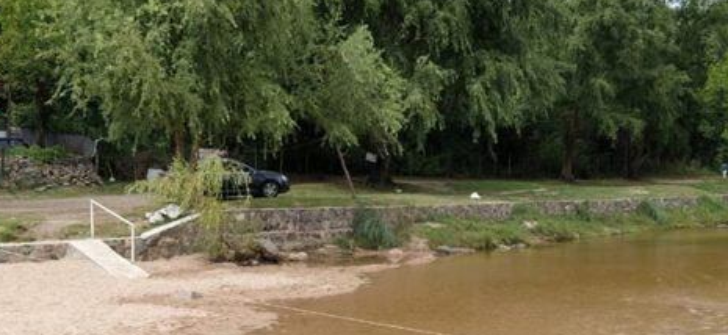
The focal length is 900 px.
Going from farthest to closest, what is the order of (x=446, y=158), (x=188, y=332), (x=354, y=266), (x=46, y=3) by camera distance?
(x=446, y=158) → (x=46, y=3) → (x=354, y=266) → (x=188, y=332)

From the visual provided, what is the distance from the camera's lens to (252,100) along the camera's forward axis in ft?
69.4

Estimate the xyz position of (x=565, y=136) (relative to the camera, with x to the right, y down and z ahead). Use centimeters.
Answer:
(1015, -152, 4607)

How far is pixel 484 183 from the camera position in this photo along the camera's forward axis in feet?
129

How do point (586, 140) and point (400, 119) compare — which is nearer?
point (400, 119)

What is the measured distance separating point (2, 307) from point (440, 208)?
1543cm

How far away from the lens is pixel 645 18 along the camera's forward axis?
141 ft

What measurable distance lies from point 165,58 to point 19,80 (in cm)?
1443

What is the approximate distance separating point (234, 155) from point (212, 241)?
15.3m

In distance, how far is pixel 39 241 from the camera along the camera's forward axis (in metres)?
17.6

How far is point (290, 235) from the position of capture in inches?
882

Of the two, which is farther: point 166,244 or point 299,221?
point 299,221

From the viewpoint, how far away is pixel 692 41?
48760 mm

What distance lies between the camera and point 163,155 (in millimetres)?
32830

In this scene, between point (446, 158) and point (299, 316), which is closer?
point (299, 316)

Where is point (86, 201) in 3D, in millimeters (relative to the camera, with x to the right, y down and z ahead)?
(-7923, 961, 25567)

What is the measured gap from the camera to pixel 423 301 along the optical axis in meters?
16.1

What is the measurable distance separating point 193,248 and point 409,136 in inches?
582

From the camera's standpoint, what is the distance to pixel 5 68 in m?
32.1

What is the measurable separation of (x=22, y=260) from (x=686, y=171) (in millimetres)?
49081

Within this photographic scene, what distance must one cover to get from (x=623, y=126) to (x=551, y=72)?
954 cm

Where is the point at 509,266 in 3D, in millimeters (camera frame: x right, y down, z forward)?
(3432, 2353, 21463)

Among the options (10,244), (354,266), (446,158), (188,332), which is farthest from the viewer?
(446,158)
